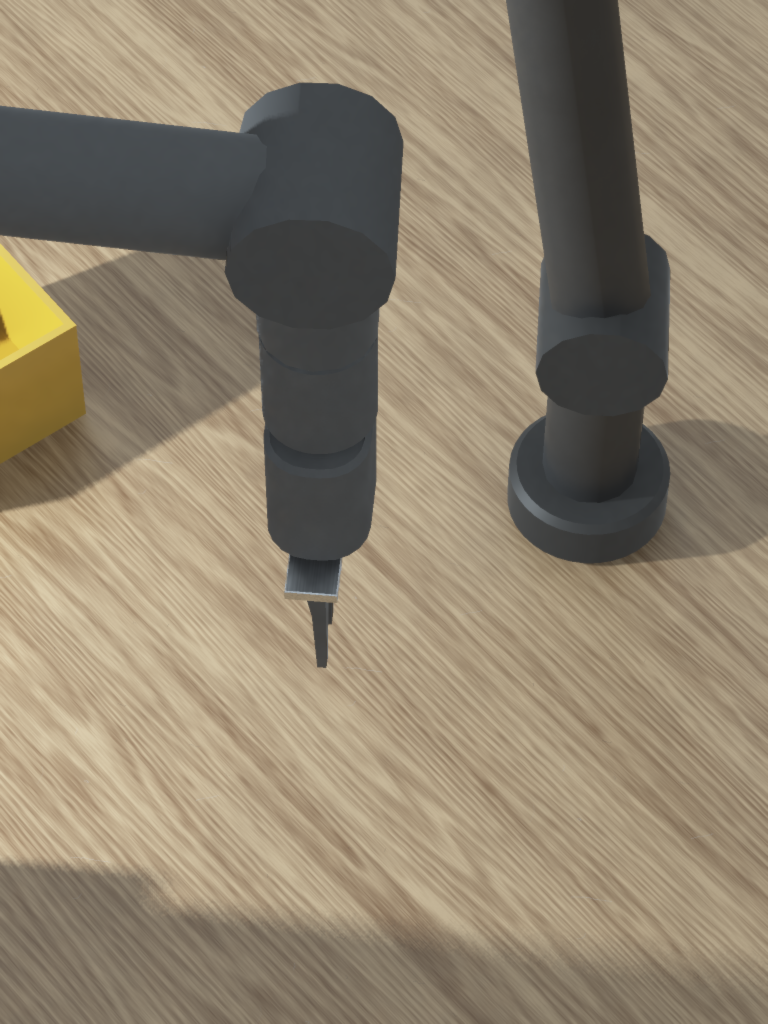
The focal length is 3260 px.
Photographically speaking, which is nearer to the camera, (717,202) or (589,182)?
(589,182)

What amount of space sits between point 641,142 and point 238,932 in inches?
23.36

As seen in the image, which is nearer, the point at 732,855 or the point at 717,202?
the point at 732,855

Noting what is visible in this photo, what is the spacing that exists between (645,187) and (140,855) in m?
0.545

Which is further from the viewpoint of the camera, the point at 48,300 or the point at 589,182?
the point at 48,300

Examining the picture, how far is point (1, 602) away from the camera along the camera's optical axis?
1.784 metres

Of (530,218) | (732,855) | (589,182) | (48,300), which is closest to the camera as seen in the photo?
(589,182)

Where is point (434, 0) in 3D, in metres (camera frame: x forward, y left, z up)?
(2.058, -0.032, 0.323)

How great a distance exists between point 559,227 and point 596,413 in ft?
0.432

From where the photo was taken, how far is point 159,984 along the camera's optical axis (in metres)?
1.647

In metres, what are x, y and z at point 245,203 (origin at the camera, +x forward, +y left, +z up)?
(1.194, 0.051, 0.113)

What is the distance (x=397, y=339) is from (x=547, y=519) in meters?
0.176

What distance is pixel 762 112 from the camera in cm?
200.3

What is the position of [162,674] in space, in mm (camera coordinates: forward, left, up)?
(1757, 119, -88)

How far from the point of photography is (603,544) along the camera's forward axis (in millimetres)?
1783

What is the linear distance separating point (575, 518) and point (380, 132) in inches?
23.27

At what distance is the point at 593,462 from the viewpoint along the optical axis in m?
1.754

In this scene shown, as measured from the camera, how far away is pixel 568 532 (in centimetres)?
177.7

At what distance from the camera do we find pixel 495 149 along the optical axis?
198.4 centimetres

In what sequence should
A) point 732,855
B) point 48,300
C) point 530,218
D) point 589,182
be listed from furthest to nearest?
1. point 530,218
2. point 48,300
3. point 732,855
4. point 589,182

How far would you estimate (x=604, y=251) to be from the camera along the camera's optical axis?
1.616 meters

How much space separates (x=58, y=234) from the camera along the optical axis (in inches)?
47.45

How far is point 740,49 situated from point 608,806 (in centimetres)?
55.9
